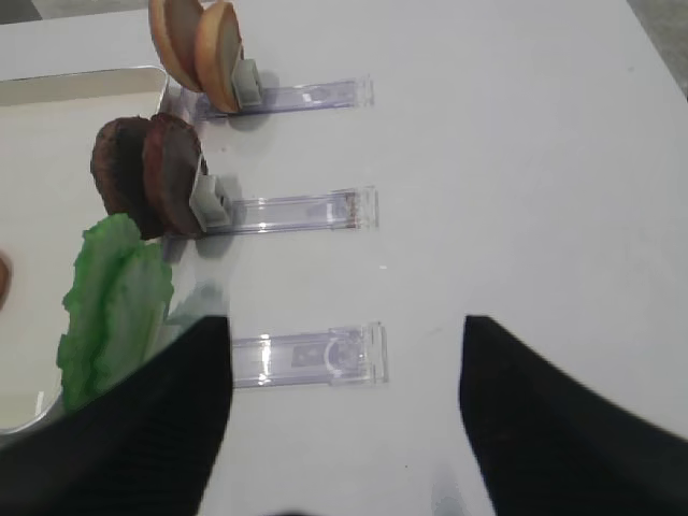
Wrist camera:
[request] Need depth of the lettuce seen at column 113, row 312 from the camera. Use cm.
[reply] 26.6
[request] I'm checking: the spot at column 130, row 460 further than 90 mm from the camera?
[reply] No.
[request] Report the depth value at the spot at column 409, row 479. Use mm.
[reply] 298
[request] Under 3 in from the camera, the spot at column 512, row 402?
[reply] No.
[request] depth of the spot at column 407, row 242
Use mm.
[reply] 398
